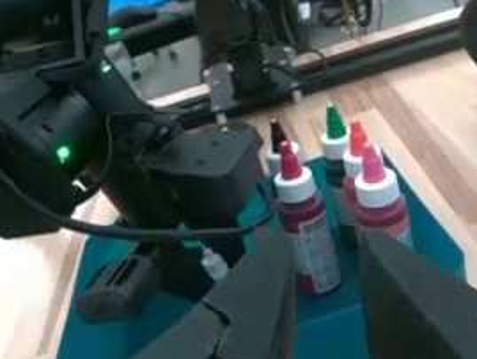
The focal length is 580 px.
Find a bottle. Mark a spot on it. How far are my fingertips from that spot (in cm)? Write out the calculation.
Where the fingertips would meet: at (326, 248), depth ≈ 10.9 cm
Bottle: at (302, 212), depth ≈ 40.1 cm
Forward = object depth - fingertip depth = 40.1 - 10.9 = 29.2 cm
Right of the fingertips ≈ 1.1 cm
Down from the fingertips ≈ 2.5 cm
Total distance = √(forward² + right² + down²) = √(29.2² + 1.1² + 2.5²) = 29.3 cm
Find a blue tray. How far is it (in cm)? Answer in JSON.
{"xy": [98, 345], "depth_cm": 40.9}
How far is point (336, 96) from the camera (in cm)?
77.0
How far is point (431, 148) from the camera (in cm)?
58.3
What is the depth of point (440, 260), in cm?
36.3
